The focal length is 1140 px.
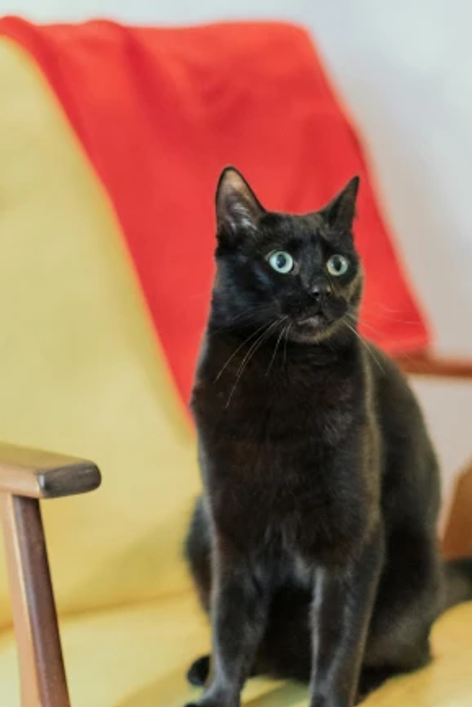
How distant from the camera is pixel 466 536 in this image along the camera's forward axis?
1.28 metres

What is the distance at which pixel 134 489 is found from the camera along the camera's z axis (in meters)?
1.20

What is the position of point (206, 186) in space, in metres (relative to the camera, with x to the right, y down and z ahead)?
(-0.03, -0.19, 1.30)

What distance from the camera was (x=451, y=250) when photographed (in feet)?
5.43

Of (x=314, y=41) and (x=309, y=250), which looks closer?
(x=309, y=250)

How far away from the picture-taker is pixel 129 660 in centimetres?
103

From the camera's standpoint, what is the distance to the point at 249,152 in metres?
1.33

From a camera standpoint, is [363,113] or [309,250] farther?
[363,113]

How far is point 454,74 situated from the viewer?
1.62 m

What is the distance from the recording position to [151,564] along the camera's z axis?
3.91ft

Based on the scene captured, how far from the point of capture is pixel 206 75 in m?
1.32

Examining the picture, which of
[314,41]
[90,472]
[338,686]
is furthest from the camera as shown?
[314,41]

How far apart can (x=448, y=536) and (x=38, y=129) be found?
2.11ft

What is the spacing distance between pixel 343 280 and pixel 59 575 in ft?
1.40

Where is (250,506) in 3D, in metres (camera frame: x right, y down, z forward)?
(0.01, 0.12, 0.94)

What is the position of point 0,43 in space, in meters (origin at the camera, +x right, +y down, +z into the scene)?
(-0.26, -0.35, 1.28)

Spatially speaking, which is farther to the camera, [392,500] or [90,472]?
[392,500]

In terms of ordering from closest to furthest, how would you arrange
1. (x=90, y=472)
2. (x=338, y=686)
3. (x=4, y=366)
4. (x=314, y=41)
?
(x=90, y=472) → (x=338, y=686) → (x=4, y=366) → (x=314, y=41)

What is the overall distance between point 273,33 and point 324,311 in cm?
60

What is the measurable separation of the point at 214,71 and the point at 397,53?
1.27 feet

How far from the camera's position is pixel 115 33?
130cm

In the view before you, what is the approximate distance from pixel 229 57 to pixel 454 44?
1.45 ft

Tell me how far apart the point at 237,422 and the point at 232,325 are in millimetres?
79
